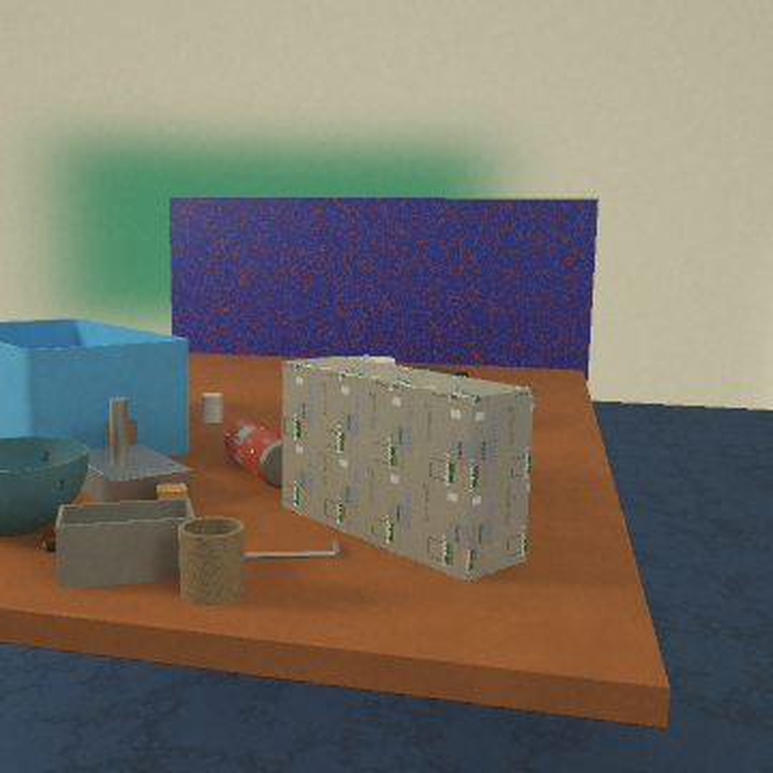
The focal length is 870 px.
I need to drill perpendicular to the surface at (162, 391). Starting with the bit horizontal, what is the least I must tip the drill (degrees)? 0°
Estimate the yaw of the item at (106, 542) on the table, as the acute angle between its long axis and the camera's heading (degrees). 73°
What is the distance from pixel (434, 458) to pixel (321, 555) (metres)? 0.129 m
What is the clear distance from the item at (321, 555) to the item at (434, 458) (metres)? 0.024 m
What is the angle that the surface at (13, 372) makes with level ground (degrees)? 90°
